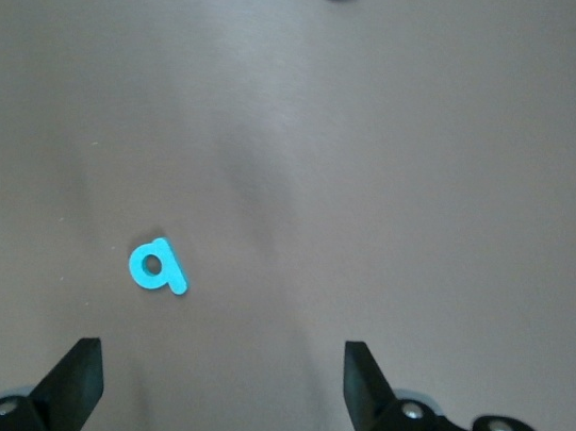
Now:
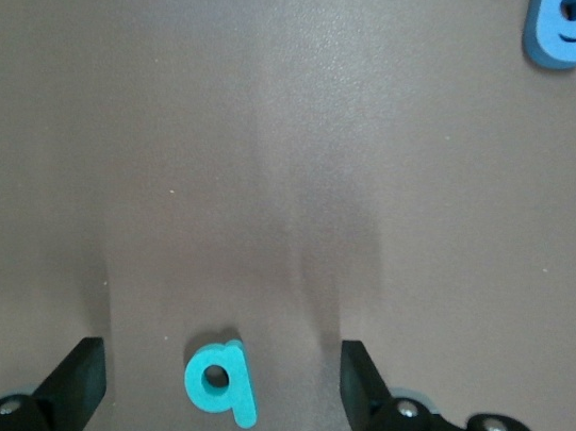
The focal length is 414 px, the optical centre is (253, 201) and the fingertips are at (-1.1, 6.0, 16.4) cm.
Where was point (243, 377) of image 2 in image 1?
[170, 259]
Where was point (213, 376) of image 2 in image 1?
[152, 265]
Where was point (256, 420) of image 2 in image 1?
[186, 286]
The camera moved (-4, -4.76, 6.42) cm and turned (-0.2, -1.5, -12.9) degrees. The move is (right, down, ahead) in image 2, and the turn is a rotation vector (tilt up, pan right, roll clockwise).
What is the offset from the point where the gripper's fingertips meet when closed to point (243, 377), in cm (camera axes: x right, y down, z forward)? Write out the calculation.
Match in image 1: (170, 259)
Lens distortion: small
Without the rotation = (170, 259) rotated by (0.2, 1.5, 12.9) degrees = (171, 239)
Shift in y = 239 - 377 = -138 px
Pixels from centre = 239 - 201 = 38 px
Depth = (focal length * move down - pixels from centre * move ahead) / shift = (414 * (-4.76) - 38 * 6.42) / (-138) = (-1970.64 - 243.96) / (-138) = -2214.6 / (-138) = 16.0 cm
Right of the camera = (x - centre x) * depth / focal length = (243 - 253) * 16.0 / 414 = -0.4 cm
Down from the camera = (y - centre y) * depth / focal length = (377 - 201) * 16.0 / 414 = 6.8 cm
Offset = (right, down, depth) - fingertips = (-0.4, 6.8, 16.0) - (-1.1, 6.0, 16.4) = (0.7, 0.8, -0.4) cm
Between the fingers? yes
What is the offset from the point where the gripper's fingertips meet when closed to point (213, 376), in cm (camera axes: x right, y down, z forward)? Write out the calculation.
Match in image 1: (152, 265)
Lens distortion: small
Without the rotation = (152, 265) rotated by (0.2, 1.5, 12.9) degrees = (152, 240)
Shift in y = 240 - 376 = -136 px
Pixels from centre = 240 - 201 = 39 px
Depth = (focal length * move down - pixels from centre * move ahead) / shift = (414 * (-4.76) - 39 * 6.42) / (-136) = (-1970.64 - 250.38) / (-136) = -2221.02 / (-136) = 16.3 cm
Right of the camera = (x - centre x) * depth / focal length = (213 - 253) * 16.3 / 414 = -1.6 cm
Down from the camera = (y - centre y) * depth / focal length = (376 - 201) * 16.3 / 414 = 6.9 cm
Offset = (right, down, depth) - fingertips = (-1.6, 6.9, 16.3) - (-1.1, 6.0, 16.4) = (-0.5, 0.9, -0.1) cm
Between the fingers? yes
